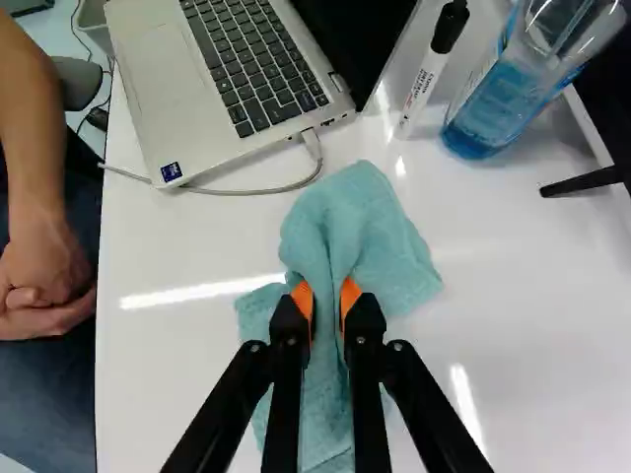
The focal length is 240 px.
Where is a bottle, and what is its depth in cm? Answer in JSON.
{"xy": [493, 108], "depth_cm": 19.0}
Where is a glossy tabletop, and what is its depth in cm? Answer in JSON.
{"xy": [176, 375], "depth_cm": 19.7}
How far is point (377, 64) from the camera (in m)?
0.22
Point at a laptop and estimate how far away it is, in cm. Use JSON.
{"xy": [167, 75], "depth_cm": 26.1}
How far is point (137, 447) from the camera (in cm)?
18.3
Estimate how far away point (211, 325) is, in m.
0.21
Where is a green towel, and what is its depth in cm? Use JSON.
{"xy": [385, 237], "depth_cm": 19.3}
